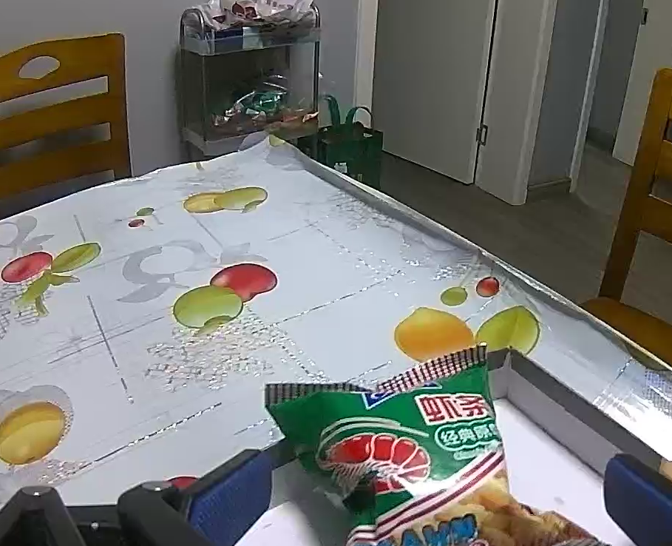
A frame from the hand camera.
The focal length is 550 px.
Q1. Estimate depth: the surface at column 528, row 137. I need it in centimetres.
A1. 225.8 centimetres or so.

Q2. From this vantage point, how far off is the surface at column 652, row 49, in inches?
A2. Depth: 103.5 inches.

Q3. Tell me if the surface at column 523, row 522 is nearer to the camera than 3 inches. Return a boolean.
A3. False

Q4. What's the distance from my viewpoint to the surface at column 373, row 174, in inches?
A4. Its depth is about 68.8 inches.

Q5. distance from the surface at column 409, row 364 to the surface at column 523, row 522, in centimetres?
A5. Roughly 17.8 centimetres.

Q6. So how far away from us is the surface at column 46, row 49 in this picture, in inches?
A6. 42.1 inches from the camera.

